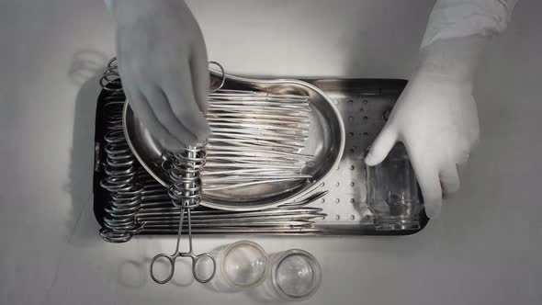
Question: What's the distance from my viewpoint to the oval stainless steel bowl at [270, 193]?
Answer: About 68.3cm from the camera.

Question: What's the distance from my viewpoint to the white latex glove at [435, 118]?
Answer: About 65.0cm from the camera.

Question: What's the distance from my viewpoint to the metal instrument tray at [342, 181]?
Answer: About 69.6cm from the camera.

Question: What's the distance from my viewpoint to the glass petri dish at [296, 275]?
Answer: About 68.7cm from the camera.

Question: What's the distance from my viewpoint to the spot at [301, 179]?
Answer: About 68.0cm from the camera.

Question: What's the distance from my viewpoint to the spot at [540, 231]?
Answer: About 72.2cm from the camera.

